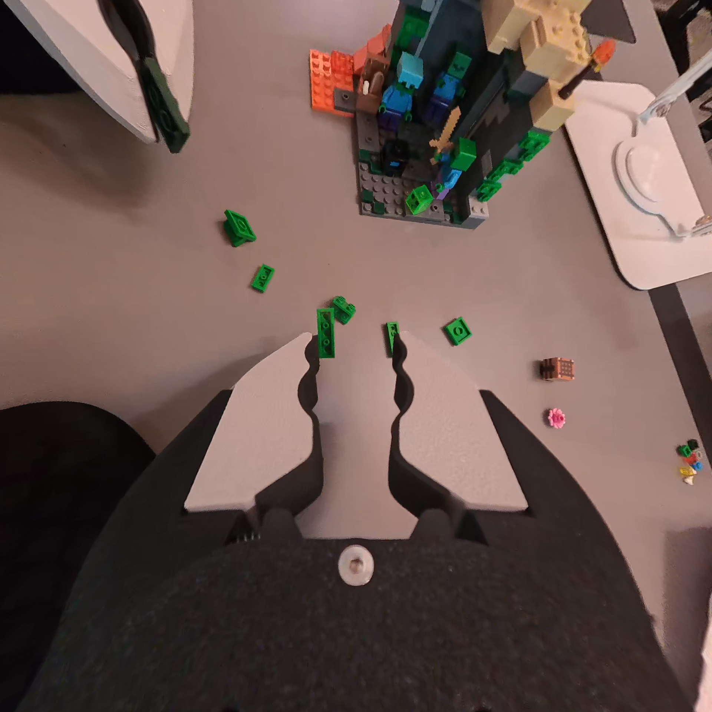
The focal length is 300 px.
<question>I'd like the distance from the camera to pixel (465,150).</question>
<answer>19 centimetres</answer>
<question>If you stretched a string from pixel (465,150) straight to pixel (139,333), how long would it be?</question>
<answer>22 centimetres</answer>
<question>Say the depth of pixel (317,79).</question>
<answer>22 centimetres</answer>
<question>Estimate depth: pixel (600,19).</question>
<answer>35 centimetres</answer>
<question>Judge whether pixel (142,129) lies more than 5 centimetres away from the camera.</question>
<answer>yes</answer>
